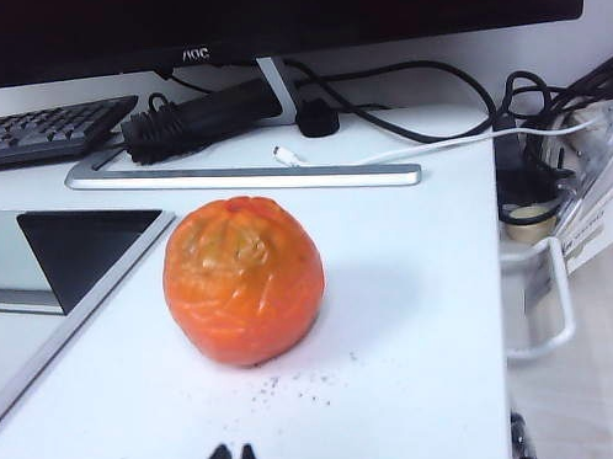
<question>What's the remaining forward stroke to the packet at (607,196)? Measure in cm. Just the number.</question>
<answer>22.3</answer>
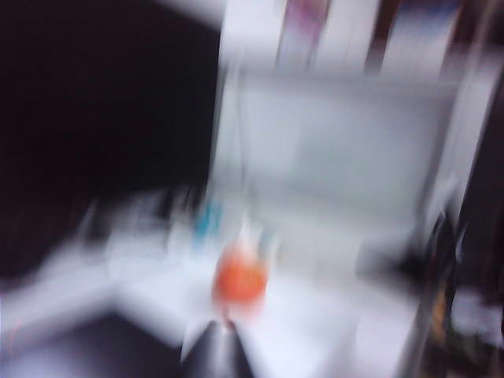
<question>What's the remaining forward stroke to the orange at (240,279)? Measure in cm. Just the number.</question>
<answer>29.5</answer>
